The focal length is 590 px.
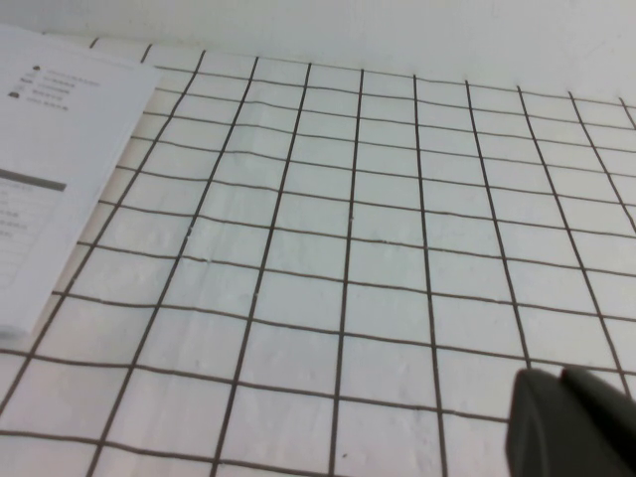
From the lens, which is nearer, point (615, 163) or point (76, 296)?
point (76, 296)

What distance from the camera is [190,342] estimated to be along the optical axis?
0.301 metres

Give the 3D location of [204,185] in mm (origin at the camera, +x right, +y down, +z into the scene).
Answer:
(-73, -47, 404)

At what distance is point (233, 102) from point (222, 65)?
6.9 centimetres

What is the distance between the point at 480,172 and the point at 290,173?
14.5 centimetres

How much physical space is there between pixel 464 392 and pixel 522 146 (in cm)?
26.6

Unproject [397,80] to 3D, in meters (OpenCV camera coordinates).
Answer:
(0.078, -0.161, 0.556)

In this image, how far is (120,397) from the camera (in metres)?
0.273

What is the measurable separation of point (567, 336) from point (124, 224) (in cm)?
26.5

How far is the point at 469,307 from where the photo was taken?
34.1 centimetres

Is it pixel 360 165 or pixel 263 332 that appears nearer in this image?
pixel 263 332

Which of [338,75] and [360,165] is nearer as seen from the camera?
[360,165]

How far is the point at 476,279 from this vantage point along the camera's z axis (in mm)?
360

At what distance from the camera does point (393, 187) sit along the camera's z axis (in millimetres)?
426

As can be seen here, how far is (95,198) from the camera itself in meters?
0.367

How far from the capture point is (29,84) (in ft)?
1.435

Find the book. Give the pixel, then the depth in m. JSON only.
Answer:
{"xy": [49, 149], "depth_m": 0.389}

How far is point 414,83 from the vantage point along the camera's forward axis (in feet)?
1.825
